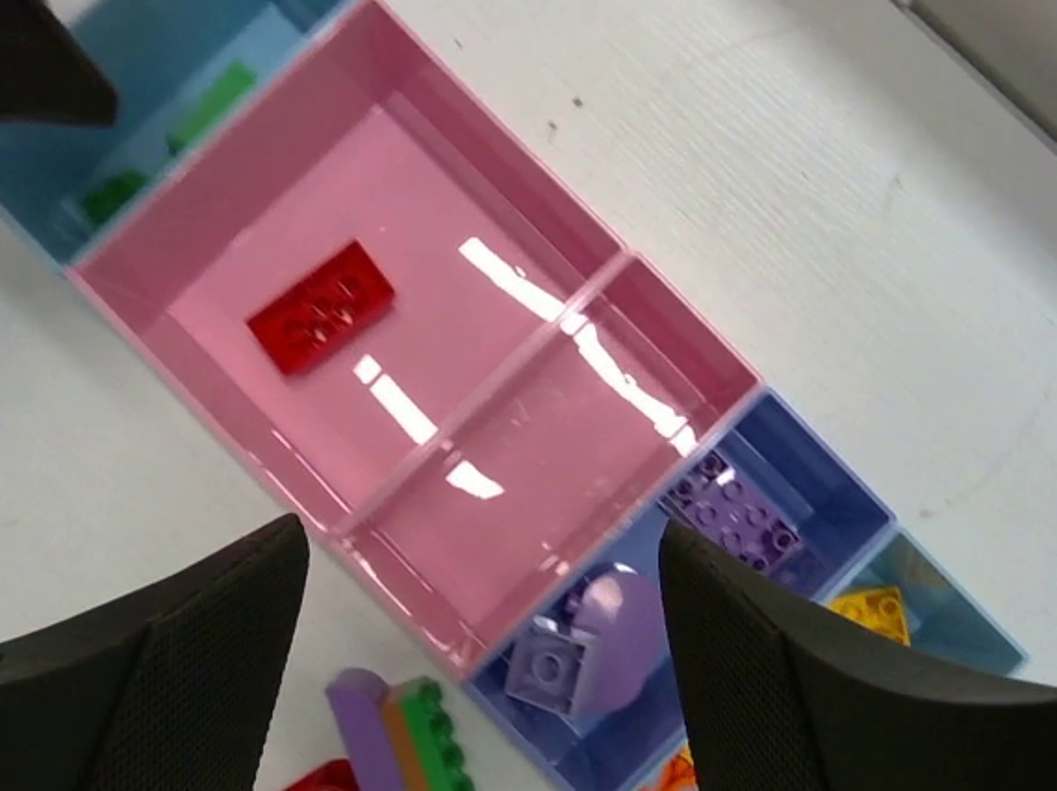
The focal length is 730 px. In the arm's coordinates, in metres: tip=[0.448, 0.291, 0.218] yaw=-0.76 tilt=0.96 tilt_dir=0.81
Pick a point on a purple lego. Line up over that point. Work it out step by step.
Purple lego: at (553, 656)
Spot straight below the gripper: (494, 519)
Error right in the image ≈ 0.025 m
Error up in the image ≈ -0.056 m
Image right, in the arm's axes = (cos(yaw), sin(yaw)) = (cos(-0.76), sin(-0.76)) = (0.725, -0.689)
Image up, in the arm's axes = (-sin(yaw), cos(yaw)) = (0.689, 0.725)
Move = error right · image right + error up · image up = 0.025 · (0.725, -0.689) + (-0.056) · (0.689, 0.725) = (-0.020, -0.058) m
Goal = tip + move = (0.448, 0.291) + (-0.020, -0.058) = (0.428, 0.233) m
Length of the move = √((-0.020)² + (-0.058)²) = 0.061 m
Lined up before the move (within 0.02 m)? 0.061 ≥ 0.02, so no
